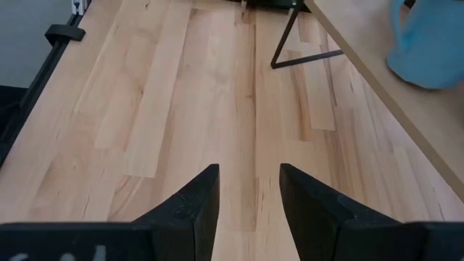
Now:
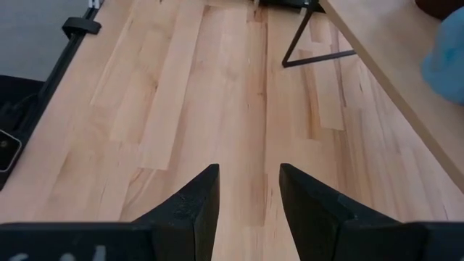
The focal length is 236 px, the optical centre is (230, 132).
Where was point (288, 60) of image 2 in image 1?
[277, 61]
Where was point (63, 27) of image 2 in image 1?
[46, 35]
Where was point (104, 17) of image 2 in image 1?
[88, 23]
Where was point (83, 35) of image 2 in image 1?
[67, 42]
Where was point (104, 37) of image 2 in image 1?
[89, 43]
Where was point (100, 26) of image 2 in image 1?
[84, 32]
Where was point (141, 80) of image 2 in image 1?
[127, 86]
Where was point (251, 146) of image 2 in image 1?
[241, 150]
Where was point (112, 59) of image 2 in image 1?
[97, 65]
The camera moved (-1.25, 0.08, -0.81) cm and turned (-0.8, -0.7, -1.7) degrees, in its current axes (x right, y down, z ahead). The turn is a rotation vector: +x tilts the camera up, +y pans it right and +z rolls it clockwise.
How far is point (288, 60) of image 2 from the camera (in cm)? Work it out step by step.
Same point in image 1: (277, 61)
Lens distortion: small
Without the rotation = (277, 61) rotated by (0.8, 0.7, 1.7) degrees = (282, 59)
Shift in x = 282 − 288 = -6 px, too small to triangulate
Depth ≈ 45.3 cm
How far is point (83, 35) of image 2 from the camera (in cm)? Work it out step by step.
Same point in image 1: (67, 42)
Lens distortion: small
Without the rotation = (67, 42) rotated by (0.8, 0.7, 1.7) degrees = (73, 34)
Shift in x = 73 − 83 = -10 px
Pixels from centre = 73 − 230 = -157 px
Depth = (focal length × move right − pixels from centre × move ahead) ÷ shift = (236 × (-1.25) − (-157) × (-0.81)) ÷ (-10) = (-295 − 127.17) ÷ (-10) = -422.17 ÷ (-10) = 42.2 cm
